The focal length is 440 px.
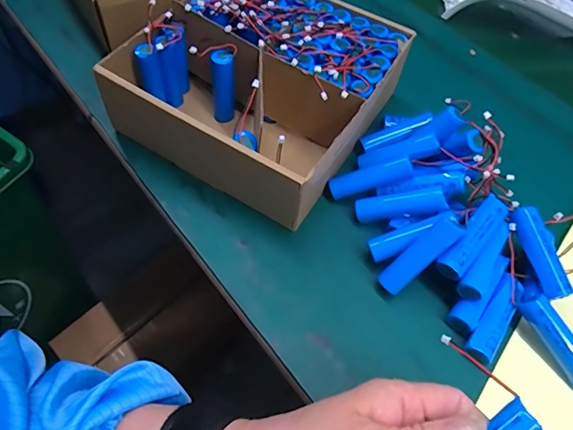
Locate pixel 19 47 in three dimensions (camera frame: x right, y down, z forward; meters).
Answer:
(-0.506, -0.317, 0.815)

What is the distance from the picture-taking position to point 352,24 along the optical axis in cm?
39.4

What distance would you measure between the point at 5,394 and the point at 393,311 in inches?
9.97

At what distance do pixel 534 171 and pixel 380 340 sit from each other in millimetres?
216

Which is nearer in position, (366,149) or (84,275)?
(366,149)

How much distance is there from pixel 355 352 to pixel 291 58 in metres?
0.231

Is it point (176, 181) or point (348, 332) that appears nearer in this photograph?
point (348, 332)

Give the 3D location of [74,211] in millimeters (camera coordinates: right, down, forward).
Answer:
(-592, -10, 1209)

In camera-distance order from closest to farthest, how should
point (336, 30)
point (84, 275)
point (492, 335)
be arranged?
point (492, 335)
point (336, 30)
point (84, 275)

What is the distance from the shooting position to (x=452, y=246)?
0.313m

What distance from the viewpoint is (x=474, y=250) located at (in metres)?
0.313

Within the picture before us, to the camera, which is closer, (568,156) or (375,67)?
(375,67)

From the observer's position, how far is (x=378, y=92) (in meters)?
0.366

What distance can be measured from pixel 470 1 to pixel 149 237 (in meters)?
0.850

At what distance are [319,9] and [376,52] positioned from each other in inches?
2.82

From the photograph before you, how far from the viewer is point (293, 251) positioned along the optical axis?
348 millimetres

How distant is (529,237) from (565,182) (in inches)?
4.39

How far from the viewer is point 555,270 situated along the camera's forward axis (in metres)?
0.312

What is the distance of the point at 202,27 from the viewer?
1.233ft

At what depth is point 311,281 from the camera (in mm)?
332

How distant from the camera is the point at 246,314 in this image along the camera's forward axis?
321 millimetres

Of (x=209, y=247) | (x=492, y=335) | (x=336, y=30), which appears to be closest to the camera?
(x=492, y=335)

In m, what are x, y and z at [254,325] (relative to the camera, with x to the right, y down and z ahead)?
(-0.023, 0.079, 0.317)
